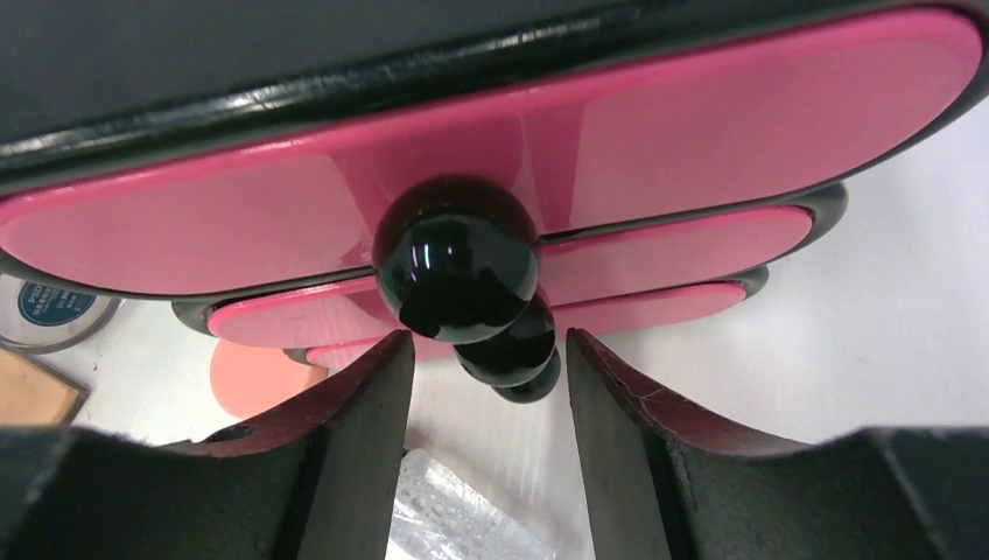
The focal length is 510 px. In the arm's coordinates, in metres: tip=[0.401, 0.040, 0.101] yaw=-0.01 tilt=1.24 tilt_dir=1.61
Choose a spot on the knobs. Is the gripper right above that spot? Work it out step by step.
Knobs: pixel (457, 259)
Where the gripper would land: (486, 338)
Error right in the image ≈ 0.007 m (measured parallel to the ground, though from here the point appears left of the landing spot)
Error up in the image ≈ -0.004 m
Image right, in the arm's axes = (cos(yaw), sin(yaw)) = (cos(-0.01), sin(-0.01)) = (1.000, -0.010)
Image up, in the arm's axes = (-sin(yaw), cos(yaw)) = (0.010, 1.000)
Move = error right × image right + error up × image up = 0.007 × (1.000, -0.010) + (-0.004) × (0.010, 1.000) = (0.007, -0.004) m
New position = tip + move = (0.401, 0.040) + (0.007, -0.004) = (0.408, 0.036) m
Length of the move = √(0.007² + (-0.004)²) = 0.008 m
Lined up (within 0.02 m)? 0.008 < 0.02, so yes
